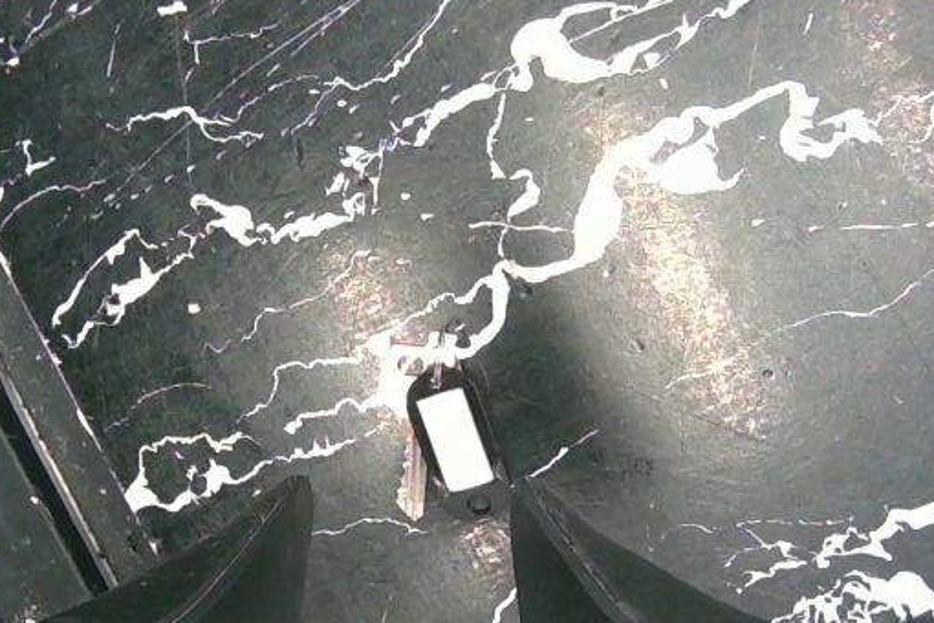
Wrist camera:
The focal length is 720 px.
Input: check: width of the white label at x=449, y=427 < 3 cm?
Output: Yes
